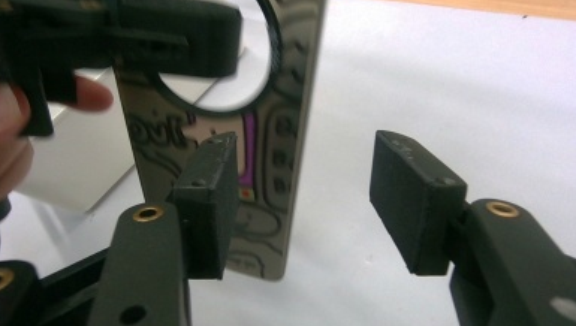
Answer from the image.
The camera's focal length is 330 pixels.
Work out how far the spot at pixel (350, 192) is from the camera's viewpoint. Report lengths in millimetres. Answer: 249 millimetres.
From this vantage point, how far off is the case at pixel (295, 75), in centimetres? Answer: 12.0 centimetres.
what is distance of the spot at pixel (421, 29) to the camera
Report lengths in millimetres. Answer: 315 millimetres.
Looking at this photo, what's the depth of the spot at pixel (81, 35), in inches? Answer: 3.7 inches.
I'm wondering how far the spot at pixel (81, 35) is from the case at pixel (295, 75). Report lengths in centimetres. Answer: 6.9 centimetres.
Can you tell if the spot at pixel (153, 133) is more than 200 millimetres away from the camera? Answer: Nope.
